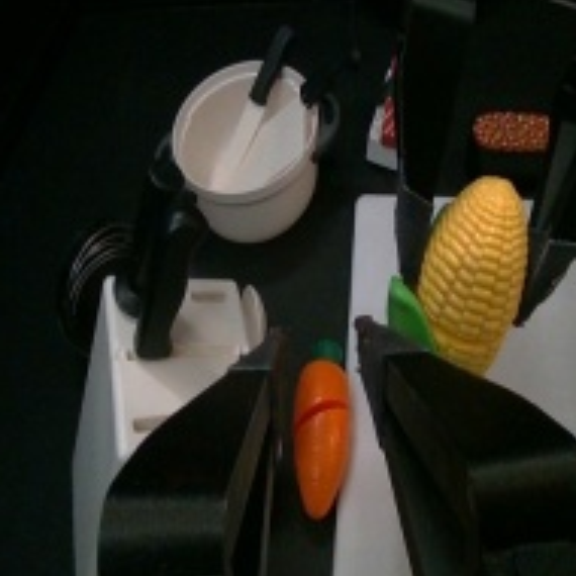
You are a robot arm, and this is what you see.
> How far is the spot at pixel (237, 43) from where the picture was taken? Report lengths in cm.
around 48.6 centimetres
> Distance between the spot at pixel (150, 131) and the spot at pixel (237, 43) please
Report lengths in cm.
around 12.0 centimetres
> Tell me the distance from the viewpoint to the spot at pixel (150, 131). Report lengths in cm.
around 44.0 centimetres
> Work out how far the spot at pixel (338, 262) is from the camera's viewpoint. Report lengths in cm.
around 34.8 centimetres
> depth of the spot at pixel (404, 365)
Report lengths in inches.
around 4.3 inches
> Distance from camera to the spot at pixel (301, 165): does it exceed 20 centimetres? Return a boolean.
true
